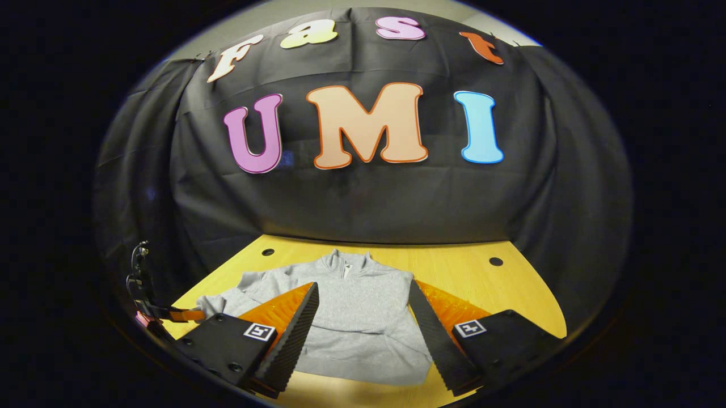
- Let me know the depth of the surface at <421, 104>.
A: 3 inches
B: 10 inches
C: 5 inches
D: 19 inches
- D
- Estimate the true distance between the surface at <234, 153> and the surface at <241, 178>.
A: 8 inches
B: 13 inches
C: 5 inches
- C
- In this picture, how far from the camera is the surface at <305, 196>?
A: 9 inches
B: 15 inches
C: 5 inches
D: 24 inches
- D
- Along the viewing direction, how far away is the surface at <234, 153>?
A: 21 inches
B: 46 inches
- A
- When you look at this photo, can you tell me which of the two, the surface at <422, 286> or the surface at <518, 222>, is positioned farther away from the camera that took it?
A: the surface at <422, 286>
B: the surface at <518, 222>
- B
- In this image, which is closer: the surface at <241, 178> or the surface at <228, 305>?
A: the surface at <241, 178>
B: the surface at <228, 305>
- B
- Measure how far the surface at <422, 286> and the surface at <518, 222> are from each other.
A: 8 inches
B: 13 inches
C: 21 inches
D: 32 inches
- D
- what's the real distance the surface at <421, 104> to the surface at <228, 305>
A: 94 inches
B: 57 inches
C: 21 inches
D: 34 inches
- D
